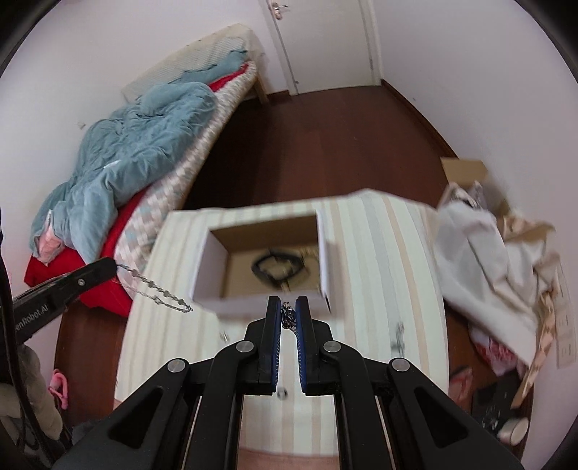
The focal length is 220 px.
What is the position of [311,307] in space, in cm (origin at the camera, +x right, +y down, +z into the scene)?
(3.2, 8.0, 28.0)

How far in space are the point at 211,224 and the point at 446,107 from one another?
1.288 metres

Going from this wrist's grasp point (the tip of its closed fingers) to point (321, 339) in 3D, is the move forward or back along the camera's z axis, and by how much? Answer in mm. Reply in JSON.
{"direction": "back", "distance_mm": 45}

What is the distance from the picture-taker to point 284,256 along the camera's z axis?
333 mm

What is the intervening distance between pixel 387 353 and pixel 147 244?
22.83 inches

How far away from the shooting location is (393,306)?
27.3 centimetres

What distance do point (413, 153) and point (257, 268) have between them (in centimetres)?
120.8

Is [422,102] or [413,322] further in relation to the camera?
[422,102]

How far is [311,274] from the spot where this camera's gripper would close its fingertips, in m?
0.204

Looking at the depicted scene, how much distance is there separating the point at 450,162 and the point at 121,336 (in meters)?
1.747

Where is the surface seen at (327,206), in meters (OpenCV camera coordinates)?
(0.072, -0.070, 0.398)

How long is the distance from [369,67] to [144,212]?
2.287m

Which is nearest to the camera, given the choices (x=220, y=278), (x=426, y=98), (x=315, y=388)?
(x=315, y=388)

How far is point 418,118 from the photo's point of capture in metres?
1.201

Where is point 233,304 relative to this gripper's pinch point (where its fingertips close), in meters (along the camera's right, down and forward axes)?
(-0.071, 0.040, 0.147)

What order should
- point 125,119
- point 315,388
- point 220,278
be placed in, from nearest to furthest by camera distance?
point 315,388
point 220,278
point 125,119

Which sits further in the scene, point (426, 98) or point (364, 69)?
point (364, 69)

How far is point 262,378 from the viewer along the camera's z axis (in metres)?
0.064

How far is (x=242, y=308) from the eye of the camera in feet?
0.950

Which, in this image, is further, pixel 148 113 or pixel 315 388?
pixel 148 113

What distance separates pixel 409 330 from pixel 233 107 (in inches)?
51.08

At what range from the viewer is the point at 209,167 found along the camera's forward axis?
4.752 feet

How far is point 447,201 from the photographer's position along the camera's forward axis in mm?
633

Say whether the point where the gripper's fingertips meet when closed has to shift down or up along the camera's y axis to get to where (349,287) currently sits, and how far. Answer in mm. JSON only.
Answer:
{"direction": "down", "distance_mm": 24}

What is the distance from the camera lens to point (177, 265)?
41.7cm

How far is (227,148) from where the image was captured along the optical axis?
1538mm

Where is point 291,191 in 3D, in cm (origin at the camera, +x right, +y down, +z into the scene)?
(1.9, -26.7, 109.3)
